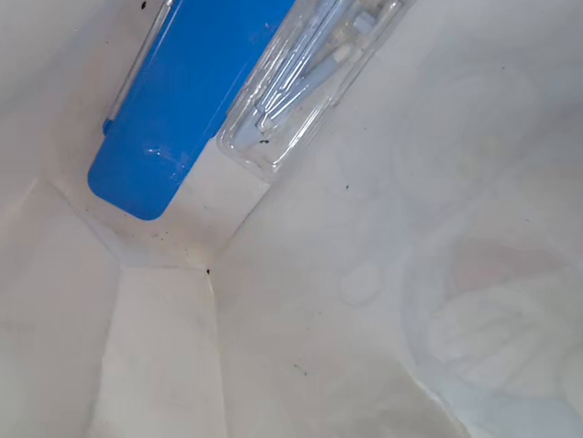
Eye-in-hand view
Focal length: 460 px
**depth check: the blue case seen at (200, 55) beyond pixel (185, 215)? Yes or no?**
No.

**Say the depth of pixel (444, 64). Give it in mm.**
253 mm.

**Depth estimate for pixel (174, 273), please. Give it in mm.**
296 mm.

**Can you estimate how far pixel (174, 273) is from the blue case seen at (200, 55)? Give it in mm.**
129 mm.

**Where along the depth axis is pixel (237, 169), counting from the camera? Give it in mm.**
293 mm.

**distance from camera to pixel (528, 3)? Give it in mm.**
236 mm.

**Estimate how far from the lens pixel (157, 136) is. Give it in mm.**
262 mm.

